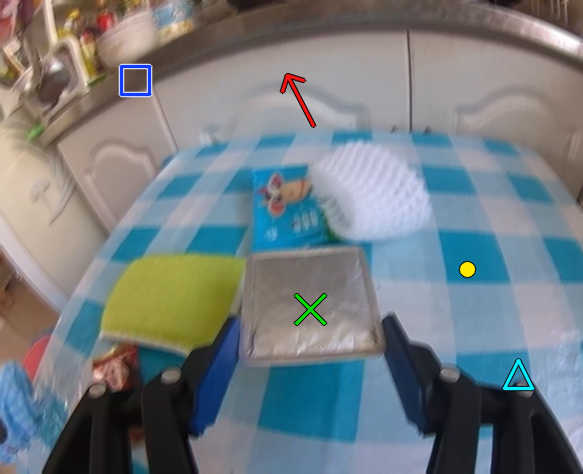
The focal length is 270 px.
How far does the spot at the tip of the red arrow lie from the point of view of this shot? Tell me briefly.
Approximately 34.8 cm.
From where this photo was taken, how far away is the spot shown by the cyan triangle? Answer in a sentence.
Its depth is about 10.7 cm.
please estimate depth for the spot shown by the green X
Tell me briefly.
Approximately 11.9 cm.
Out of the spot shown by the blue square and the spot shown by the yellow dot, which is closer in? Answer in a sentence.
The nearer one is the spot shown by the yellow dot.
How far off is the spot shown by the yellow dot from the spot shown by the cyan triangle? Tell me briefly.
Just about 9.1 cm.
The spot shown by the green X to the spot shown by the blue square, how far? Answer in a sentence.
It's about 47.6 cm.
